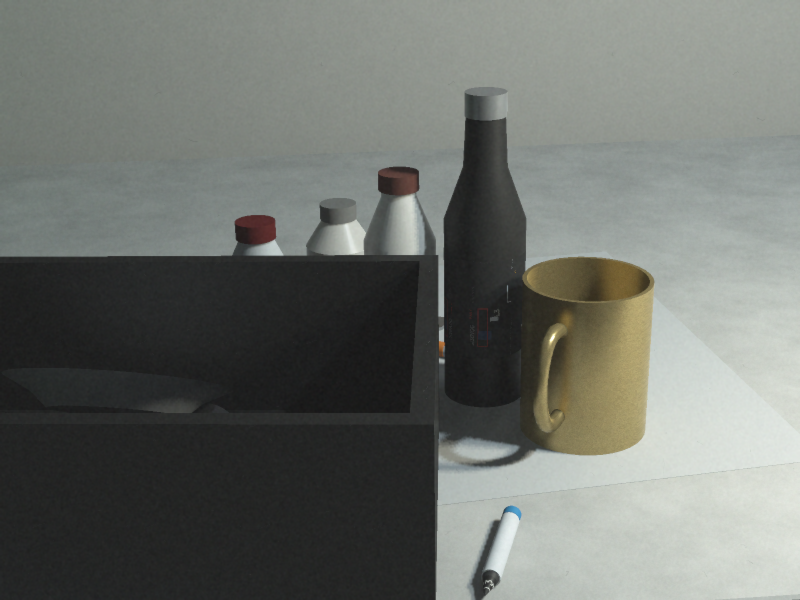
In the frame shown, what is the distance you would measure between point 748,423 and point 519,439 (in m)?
0.167

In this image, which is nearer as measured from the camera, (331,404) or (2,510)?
(2,510)

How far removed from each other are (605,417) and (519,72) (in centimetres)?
83.5

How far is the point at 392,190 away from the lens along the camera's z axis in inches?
35.03

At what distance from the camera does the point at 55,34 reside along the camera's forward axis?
1524 millimetres

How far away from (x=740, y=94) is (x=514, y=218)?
85.7 cm

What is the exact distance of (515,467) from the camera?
839 mm

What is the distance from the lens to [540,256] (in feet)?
4.032

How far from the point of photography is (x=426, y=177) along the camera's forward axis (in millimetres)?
1496

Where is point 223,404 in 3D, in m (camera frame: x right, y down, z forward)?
(-0.131, 0.077, 0.919)

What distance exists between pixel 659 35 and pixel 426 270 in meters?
0.860

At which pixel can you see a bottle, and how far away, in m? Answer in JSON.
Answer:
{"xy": [484, 262], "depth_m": 0.881}

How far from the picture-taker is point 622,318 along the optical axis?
819 mm

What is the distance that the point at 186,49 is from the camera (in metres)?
1.544

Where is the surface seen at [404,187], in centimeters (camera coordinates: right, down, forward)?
(0.3, -8.1, 88.9)

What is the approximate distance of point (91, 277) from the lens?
2.903 ft

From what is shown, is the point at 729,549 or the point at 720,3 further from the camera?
the point at 720,3

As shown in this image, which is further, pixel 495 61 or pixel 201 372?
pixel 495 61
